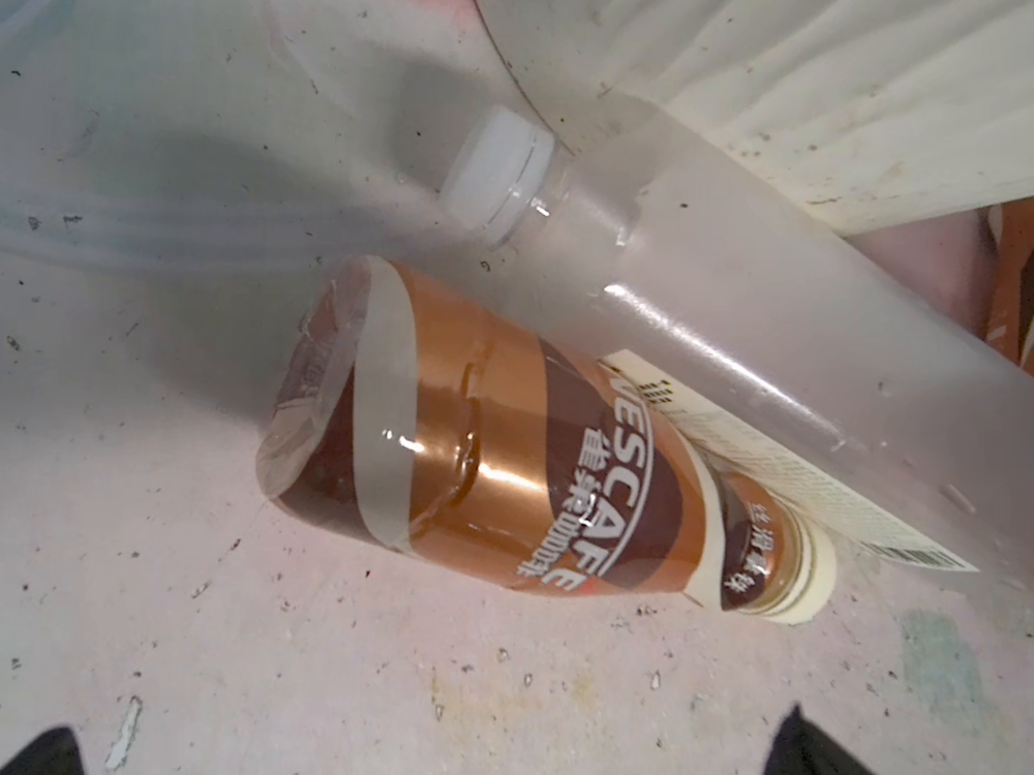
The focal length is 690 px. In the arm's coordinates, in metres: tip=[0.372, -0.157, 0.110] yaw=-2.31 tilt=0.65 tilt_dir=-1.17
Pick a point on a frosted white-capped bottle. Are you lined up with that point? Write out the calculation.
Frosted white-capped bottle: at (797, 363)
Going straight down, the gripper lands at: (301, 597)
Error right in the picture ≈ 0.113 m
Error up in the picture ≈ 0.056 m
Picture right, in the arm's axes = (cos(yaw), sin(yaw)) = (cos(-2.31), sin(-2.31)) = (-0.674, -0.739)
Picture up, in the arm's axes = (-sin(yaw), cos(yaw)) = (0.739, -0.674)
Move = error right × picture right + error up × picture up = 0.113 × (-0.674, -0.739) + 0.056 × (0.739, -0.674) = (-0.035, -0.121) m
Target = tip + move = (0.372, -0.157) + (-0.035, -0.121) = (0.337, -0.278) m
Length of the move = √((-0.035)² + (-0.121)²) = 0.126 m
Lined up (within 0.02 m)? 0.126 ≥ 0.02, so no
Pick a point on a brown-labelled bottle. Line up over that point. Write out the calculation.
Brown-labelled bottle: at (508, 468)
Going straight down, the gripper lands at: (301, 597)
Error right in the picture ≈ 0.033 m
Error up in the picture ≈ 0.033 m
Picture right, in the arm's axes = (cos(yaw), sin(yaw)) = (cos(-2.31), sin(-2.31)) = (-0.674, -0.739)
Picture up, in the arm's axes = (-sin(yaw), cos(yaw)) = (0.739, -0.674)
Move = error right × picture right + error up × picture up = 0.033 × (-0.674, -0.739) + 0.033 × (0.739, -0.674) = (0.002, -0.047) m
Target = tip + move = (0.372, -0.157) + (0.002, -0.047) = (0.374, -0.204) m
Length of the move = √(0.002² + (-0.047)²) = 0.047 m
Lined up to begin with (within 0.02 m)? 0.047 ≥ 0.02, so no
